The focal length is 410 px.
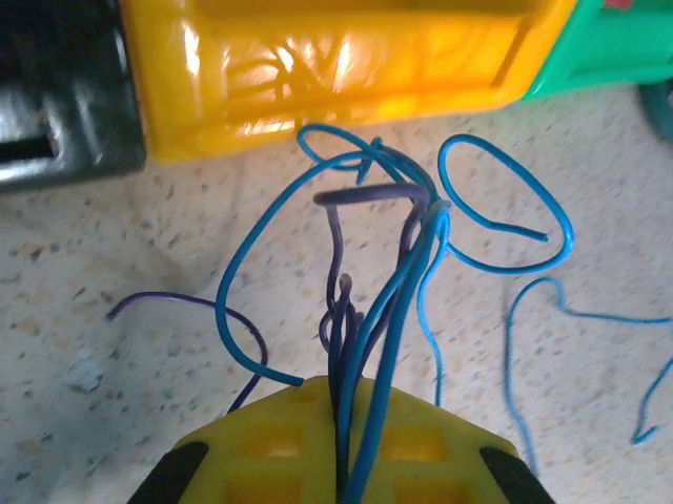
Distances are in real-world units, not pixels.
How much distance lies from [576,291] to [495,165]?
7.4 centimetres

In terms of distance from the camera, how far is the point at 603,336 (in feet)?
0.652

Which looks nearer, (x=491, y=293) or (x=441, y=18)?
(x=441, y=18)

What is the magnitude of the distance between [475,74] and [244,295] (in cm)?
9.4

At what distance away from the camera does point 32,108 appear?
2.62 inches

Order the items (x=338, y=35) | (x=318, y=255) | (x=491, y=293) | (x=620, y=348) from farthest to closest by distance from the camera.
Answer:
(x=620, y=348)
(x=491, y=293)
(x=318, y=255)
(x=338, y=35)

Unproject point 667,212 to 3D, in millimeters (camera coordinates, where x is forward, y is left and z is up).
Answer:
(236, -193, 23)

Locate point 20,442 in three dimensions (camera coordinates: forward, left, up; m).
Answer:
(0.095, 0.074, -0.045)

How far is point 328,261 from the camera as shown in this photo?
0.442ft

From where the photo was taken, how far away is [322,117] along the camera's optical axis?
10.0 centimetres

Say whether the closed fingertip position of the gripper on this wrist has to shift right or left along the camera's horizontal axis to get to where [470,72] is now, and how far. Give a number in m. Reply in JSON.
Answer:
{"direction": "right", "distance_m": 0.038}

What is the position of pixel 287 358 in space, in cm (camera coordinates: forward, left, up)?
(12.6, 1.5, -3.3)

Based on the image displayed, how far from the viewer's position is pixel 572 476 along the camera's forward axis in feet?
0.592

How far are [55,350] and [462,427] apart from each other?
0.095 meters

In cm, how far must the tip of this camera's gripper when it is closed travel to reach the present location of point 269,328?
3.9

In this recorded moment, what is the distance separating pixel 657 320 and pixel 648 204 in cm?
6.5

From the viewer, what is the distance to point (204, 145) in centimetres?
8.6

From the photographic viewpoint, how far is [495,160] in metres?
0.174

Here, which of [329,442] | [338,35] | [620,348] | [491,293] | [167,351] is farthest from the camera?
[620,348]

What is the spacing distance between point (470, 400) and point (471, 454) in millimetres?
105

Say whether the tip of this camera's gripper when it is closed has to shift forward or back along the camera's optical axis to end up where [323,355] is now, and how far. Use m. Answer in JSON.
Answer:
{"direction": "forward", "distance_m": 0.038}

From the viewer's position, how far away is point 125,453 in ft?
0.341

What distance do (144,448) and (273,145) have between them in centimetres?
9.3

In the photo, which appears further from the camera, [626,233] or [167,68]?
[626,233]

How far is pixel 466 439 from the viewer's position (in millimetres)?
65

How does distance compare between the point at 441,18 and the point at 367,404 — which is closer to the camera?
the point at 367,404

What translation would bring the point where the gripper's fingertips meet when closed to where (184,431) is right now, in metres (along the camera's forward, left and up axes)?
(0.018, 0.043, -0.015)
